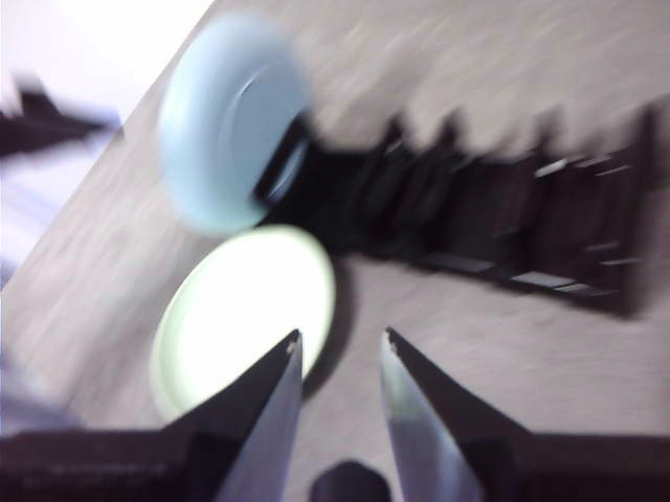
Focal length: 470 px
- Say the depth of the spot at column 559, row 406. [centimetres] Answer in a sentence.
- From the viewpoint of this photo, the spot at column 559, row 406 is 29.6 centimetres away.
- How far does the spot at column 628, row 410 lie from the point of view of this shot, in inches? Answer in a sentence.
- The camera sees the spot at column 628, row 410 at a depth of 10.9 inches.
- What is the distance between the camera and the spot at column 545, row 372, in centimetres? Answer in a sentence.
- The spot at column 545, row 372 lies at roughly 30.9 centimetres from the camera.
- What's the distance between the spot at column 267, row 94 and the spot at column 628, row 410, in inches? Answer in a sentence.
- In the real scene, the spot at column 267, row 94 and the spot at column 628, row 410 are separated by 13.6 inches, point to point.
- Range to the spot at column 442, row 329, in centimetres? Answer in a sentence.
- The range from the camera to the spot at column 442, row 329 is 35.8 centimetres.
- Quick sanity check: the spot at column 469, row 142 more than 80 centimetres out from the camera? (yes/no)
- no
